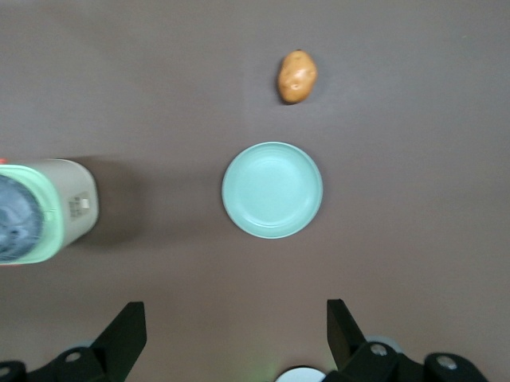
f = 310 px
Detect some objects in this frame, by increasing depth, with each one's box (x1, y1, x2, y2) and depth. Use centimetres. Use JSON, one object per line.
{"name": "white and green bin", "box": [0, 159, 99, 264], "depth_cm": 46.6}
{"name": "brown potato", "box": [278, 49, 317, 103], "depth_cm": 54.6}
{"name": "turquoise plate", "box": [222, 142, 323, 239], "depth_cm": 63.1}

